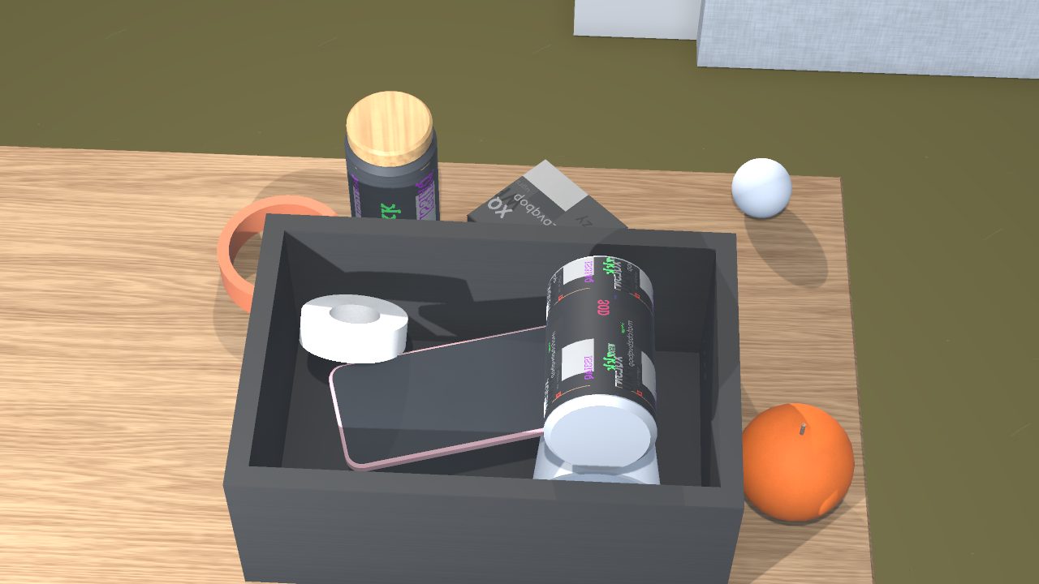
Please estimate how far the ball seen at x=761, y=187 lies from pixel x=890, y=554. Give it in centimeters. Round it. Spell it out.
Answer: one hundred four centimetres
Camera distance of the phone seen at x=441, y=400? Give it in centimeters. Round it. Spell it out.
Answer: one hundred fifteen centimetres
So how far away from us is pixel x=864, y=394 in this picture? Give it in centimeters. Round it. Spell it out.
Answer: two hundred thirty-seven centimetres
